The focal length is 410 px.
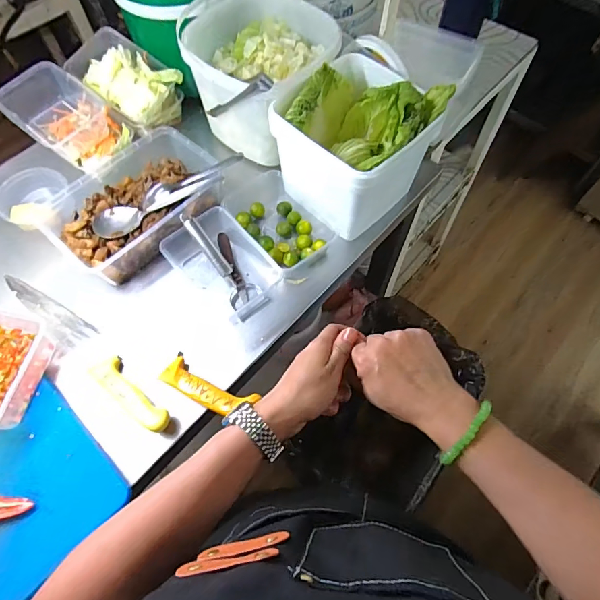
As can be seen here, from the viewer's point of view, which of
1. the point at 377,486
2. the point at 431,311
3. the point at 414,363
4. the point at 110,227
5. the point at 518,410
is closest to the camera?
the point at 414,363

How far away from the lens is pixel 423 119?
21.46 inches

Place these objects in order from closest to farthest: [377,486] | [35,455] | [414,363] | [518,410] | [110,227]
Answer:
[414,363]
[35,455]
[110,227]
[377,486]
[518,410]

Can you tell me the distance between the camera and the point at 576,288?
152.8 cm

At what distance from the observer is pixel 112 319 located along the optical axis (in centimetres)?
62.5

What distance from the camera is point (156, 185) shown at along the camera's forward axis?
65.0 centimetres

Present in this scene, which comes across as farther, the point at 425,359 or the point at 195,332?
the point at 195,332

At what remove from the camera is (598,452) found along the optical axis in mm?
1157

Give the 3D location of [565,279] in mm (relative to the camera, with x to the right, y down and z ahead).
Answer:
(1027, -80, 1555)

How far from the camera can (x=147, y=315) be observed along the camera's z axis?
0.630 m

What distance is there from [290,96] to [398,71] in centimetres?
17.3

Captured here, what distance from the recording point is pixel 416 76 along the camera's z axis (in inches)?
29.67

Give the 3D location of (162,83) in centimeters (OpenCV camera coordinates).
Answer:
(-23.9, -37.5, 70.7)

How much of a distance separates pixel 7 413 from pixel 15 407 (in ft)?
0.034

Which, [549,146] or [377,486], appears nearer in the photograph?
[377,486]

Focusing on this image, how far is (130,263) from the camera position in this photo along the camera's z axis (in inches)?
24.53

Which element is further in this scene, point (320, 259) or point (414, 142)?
point (320, 259)

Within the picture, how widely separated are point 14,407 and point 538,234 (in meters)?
1.747

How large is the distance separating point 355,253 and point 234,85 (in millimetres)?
308

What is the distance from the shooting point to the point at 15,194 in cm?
69.8

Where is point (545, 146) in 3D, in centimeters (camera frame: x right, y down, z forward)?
(99.4, -62.3, 163.0)

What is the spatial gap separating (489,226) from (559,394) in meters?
0.671

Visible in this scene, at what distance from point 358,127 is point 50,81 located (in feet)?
1.761
